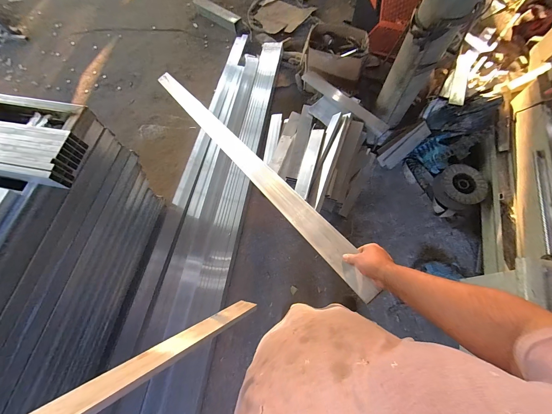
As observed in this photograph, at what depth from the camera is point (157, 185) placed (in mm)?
1659

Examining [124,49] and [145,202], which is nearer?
[145,202]

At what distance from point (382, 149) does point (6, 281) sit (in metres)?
1.80

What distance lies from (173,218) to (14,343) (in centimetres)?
84.6

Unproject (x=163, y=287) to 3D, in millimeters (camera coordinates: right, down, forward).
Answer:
(-636, 452, 1389)

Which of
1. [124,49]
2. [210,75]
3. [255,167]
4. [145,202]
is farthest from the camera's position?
[124,49]

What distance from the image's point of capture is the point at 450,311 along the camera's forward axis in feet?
1.30

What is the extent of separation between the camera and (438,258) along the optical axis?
139.4cm

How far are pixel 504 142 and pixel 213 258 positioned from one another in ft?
5.77

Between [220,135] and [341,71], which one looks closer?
[220,135]

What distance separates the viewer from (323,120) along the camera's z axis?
1.49m

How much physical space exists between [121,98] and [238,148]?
1424 mm

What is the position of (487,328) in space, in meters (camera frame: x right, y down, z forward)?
(0.304, 0.175, 0.354)

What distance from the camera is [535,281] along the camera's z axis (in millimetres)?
695

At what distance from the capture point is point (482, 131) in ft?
4.70

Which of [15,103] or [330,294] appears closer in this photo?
[15,103]

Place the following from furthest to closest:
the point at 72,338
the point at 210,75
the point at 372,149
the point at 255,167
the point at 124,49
the point at 124,49 > the point at 210,75 > the point at 372,149 > the point at 72,338 > the point at 255,167

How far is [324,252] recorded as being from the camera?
661 mm

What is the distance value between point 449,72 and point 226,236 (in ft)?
5.53

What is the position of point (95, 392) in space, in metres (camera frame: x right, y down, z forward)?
(-0.369, 0.380, 0.502)

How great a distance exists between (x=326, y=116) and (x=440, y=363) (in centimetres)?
143.6

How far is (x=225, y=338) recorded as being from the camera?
1.32 m

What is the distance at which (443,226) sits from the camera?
144.8 centimetres
